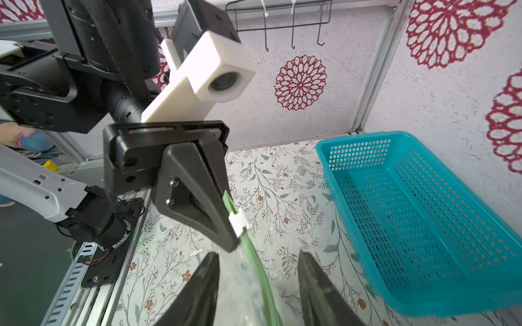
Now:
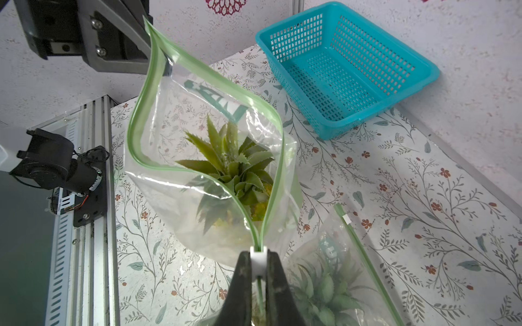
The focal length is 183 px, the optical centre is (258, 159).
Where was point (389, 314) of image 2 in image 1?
out of view
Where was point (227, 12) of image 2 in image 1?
[293, 108]
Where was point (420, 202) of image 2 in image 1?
out of view
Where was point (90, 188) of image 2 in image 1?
[114, 246]
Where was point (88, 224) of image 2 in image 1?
[94, 288]
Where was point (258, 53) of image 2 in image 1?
[312, 150]
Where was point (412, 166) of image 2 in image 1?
out of view
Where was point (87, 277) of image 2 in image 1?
out of view
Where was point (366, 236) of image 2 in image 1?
out of view
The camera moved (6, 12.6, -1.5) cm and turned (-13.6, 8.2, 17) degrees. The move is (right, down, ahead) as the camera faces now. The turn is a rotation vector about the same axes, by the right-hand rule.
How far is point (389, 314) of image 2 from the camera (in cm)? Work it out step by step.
Same point in image 1: out of view, so can't triangulate
Depth by eye ≈ 28.4 cm
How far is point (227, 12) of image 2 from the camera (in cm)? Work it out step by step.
Same point in image 1: (293, 108)
Lens distortion: small, but non-square pixels can throw off triangulation
Depth by eye ≈ 61.0 cm
